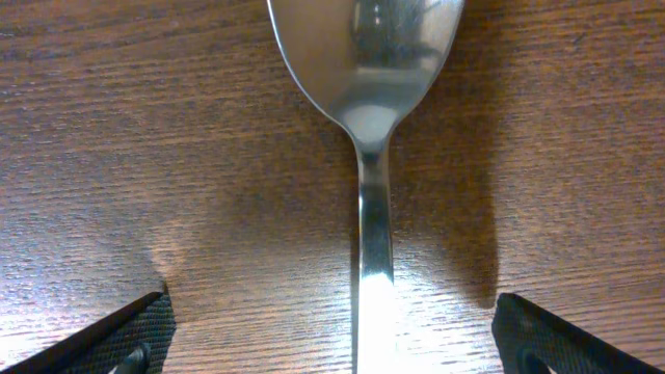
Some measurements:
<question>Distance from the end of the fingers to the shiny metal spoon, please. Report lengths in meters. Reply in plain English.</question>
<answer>About 0.07 metres straight-line.</answer>
